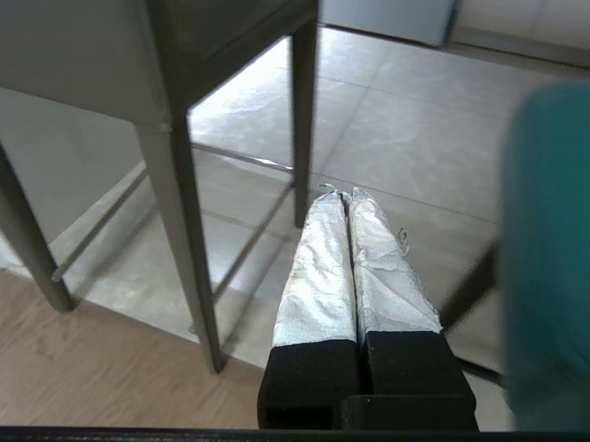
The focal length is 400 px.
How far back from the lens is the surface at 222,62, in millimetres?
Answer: Looks like 442 millimetres.
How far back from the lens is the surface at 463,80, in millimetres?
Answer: Looks like 1641 millimetres.
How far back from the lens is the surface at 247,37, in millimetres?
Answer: Looks like 475 millimetres.
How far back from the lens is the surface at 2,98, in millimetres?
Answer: Looks like 773 millimetres.
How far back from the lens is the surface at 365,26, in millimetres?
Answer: Looks like 1937 millimetres.
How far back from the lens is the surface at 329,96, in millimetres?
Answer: Looks like 1545 millimetres.
